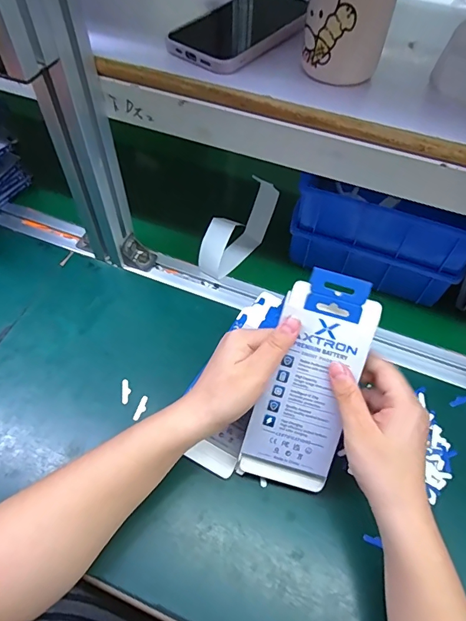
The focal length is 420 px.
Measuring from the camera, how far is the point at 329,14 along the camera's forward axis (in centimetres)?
30.6

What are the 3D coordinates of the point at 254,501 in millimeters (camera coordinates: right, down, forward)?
(20, 176, 387)

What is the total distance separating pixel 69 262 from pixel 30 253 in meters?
0.052

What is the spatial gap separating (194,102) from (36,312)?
296mm

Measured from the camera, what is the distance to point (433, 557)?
0.938 feet

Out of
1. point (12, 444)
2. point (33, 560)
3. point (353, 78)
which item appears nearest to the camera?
point (33, 560)

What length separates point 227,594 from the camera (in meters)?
0.347

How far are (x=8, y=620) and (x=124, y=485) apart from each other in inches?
4.75

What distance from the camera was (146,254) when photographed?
20.99 inches

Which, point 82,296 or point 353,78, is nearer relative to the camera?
point 353,78

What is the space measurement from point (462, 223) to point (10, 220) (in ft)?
1.816

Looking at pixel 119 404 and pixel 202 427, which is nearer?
pixel 202 427

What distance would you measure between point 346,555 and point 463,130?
36.9cm

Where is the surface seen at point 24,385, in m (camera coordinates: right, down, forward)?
(-0.218, 0.078, 0.438)

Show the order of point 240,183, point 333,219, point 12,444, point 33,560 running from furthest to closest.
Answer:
point 240,183 → point 333,219 → point 12,444 → point 33,560

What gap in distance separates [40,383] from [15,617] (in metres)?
0.204

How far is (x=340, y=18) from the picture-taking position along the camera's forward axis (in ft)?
0.997

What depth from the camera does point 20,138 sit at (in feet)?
2.135

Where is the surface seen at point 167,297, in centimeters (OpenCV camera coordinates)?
(-8.0, -1.6, 51.4)

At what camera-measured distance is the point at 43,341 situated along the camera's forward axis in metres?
0.467

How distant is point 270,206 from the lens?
1.740 ft

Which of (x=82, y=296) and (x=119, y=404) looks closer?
(x=119, y=404)

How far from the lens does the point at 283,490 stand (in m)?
0.392
